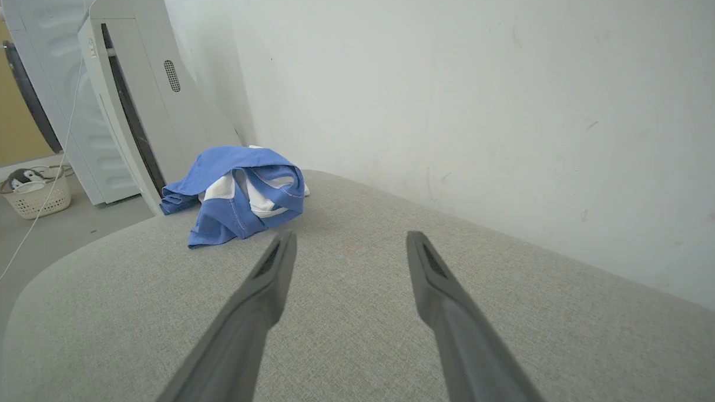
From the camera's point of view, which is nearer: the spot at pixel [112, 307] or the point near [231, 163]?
I'd say the spot at pixel [112, 307].

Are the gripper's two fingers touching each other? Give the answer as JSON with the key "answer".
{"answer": "no"}

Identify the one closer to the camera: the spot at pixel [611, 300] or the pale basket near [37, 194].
The spot at pixel [611, 300] sits closer.

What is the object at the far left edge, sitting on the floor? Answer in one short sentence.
It is a pale basket with holes in its sides and some things inside.

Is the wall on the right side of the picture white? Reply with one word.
Yes

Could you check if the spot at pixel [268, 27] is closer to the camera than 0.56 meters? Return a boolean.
false

